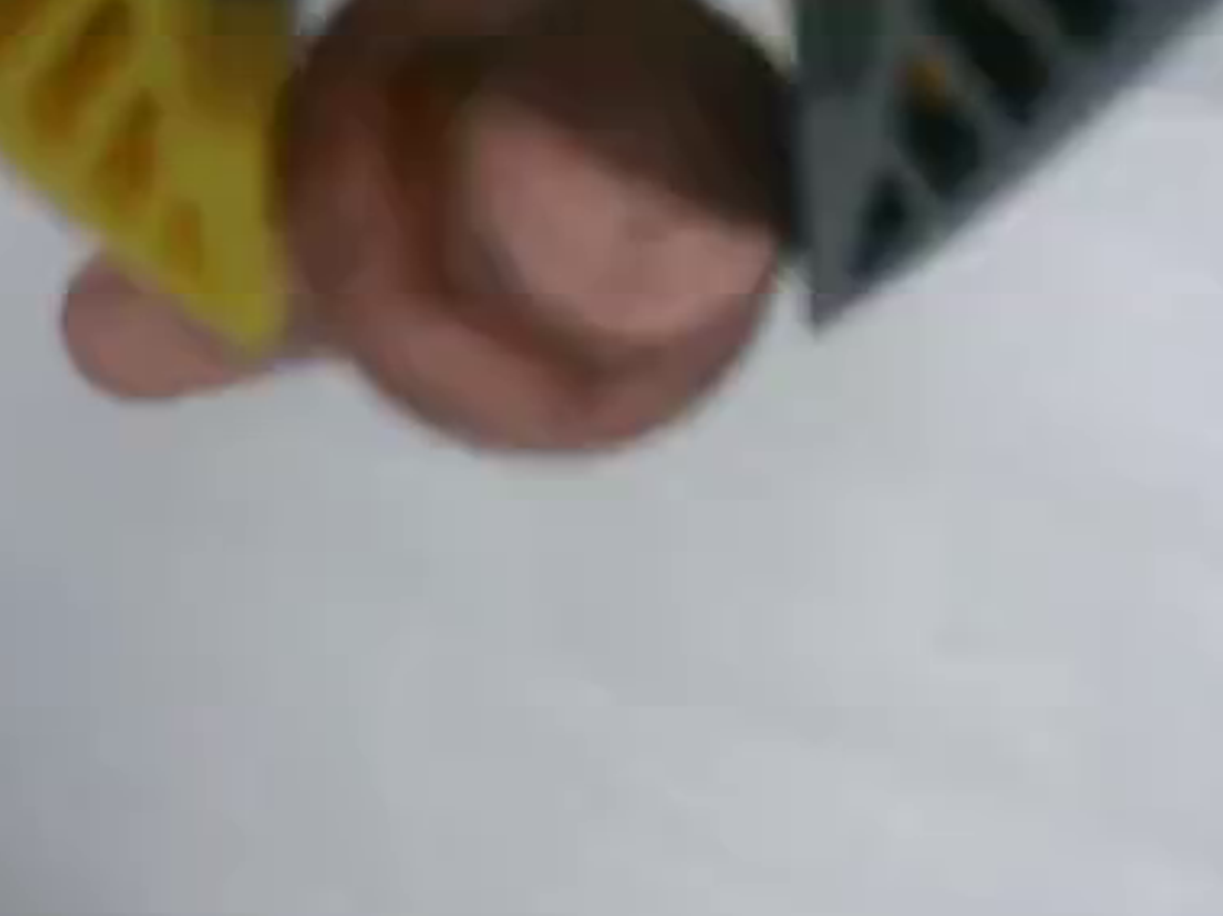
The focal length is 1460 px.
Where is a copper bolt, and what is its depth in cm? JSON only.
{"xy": [543, 198], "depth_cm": 8.7}
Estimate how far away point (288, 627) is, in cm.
23.7
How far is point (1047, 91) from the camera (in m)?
0.078
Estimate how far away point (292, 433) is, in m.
0.233
